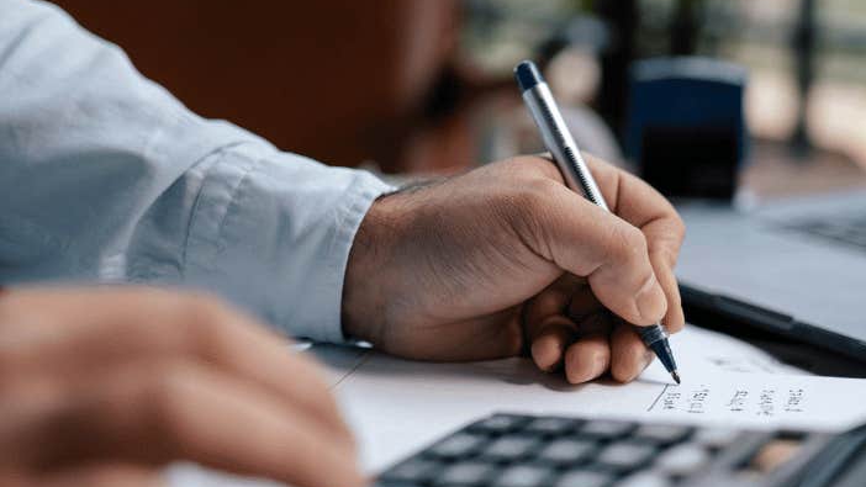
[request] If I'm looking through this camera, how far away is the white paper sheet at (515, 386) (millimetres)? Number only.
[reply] 678
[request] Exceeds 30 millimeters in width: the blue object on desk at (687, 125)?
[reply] Yes.
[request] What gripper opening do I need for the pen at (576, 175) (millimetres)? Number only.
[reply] 9
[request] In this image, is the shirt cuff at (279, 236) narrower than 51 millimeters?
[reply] No.
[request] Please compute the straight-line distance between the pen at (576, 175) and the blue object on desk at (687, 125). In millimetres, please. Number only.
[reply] 248
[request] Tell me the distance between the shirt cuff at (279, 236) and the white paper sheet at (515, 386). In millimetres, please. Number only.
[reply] 114
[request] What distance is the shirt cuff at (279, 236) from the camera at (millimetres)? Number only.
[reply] 738
